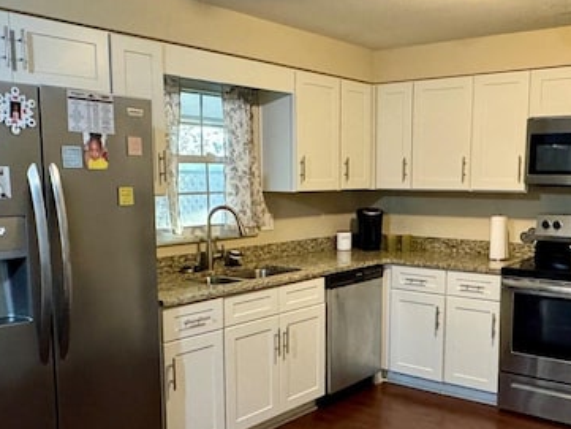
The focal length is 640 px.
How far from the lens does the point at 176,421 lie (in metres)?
3.11

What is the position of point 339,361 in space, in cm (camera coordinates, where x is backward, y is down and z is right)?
(-409, 96, 35)

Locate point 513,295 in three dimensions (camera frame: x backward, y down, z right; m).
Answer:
(-3.84, 0.50, 1.41)

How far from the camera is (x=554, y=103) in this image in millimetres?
3943

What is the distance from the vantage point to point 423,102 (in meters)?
4.54

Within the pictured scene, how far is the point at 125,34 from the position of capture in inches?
126

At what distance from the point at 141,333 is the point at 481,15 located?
2.54 m

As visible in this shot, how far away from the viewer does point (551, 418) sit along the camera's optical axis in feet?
12.1

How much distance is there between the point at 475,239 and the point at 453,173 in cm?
59

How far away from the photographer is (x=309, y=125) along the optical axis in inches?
168

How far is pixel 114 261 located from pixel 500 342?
246 cm

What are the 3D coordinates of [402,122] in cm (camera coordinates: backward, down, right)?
(-465, -66, 85)

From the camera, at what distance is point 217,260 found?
158 inches

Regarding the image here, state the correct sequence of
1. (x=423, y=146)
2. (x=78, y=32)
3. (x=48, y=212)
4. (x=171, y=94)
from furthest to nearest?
(x=423, y=146) → (x=171, y=94) → (x=78, y=32) → (x=48, y=212)

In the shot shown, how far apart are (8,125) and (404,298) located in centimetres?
279

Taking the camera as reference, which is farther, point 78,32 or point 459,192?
point 459,192

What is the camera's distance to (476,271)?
3980 mm

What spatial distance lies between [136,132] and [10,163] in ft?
1.84

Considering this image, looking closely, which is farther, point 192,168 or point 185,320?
point 192,168

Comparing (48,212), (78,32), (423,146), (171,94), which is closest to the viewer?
(48,212)

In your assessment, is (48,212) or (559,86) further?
(559,86)

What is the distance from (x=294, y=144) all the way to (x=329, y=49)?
726 millimetres

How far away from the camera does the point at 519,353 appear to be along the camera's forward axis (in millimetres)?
3823
